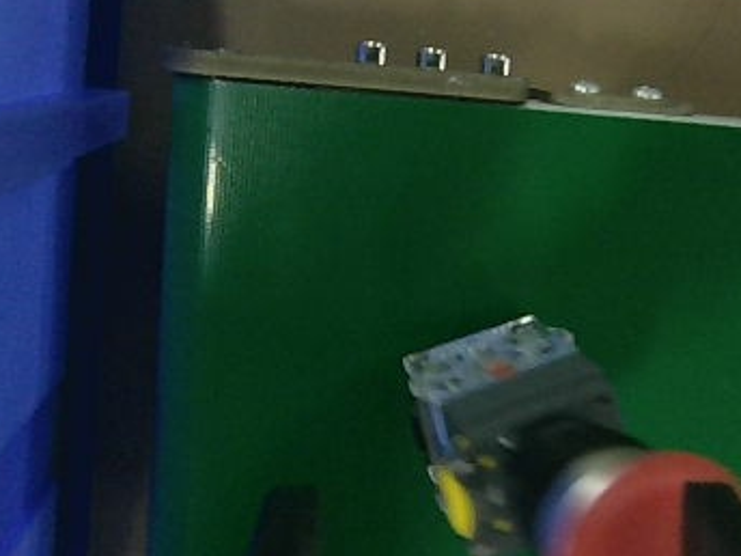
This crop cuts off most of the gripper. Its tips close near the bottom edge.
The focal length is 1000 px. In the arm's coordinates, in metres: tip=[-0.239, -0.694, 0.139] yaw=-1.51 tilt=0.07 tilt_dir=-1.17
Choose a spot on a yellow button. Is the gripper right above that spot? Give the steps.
Yellow button: pixel (459, 507)
Where the gripper would land: (472, 459)
Error right in the image ≈ -0.003 m
Error up in the image ≈ -0.011 m
Image right, in the arm's axes = (cos(yaw), sin(yaw)) = (cos(-1.51), sin(-1.51)) = (0.061, -0.998)
Image up, in the arm's axes = (-sin(yaw), cos(yaw)) = (0.998, 0.061)
Move = error right · image right + error up · image up = -0.003 · (0.061, -0.998) + (-0.011) · (0.998, 0.061) = (-0.011, 0.002) m
New position = tip + move = (-0.239, -0.694) + (-0.011, 0.002) = (-0.250, -0.692) m
Distance to move = √((-0.011)² + 0.002²) = 0.011 m
Lined up (within 0.02 m)? 0.011 < 0.02, so yes
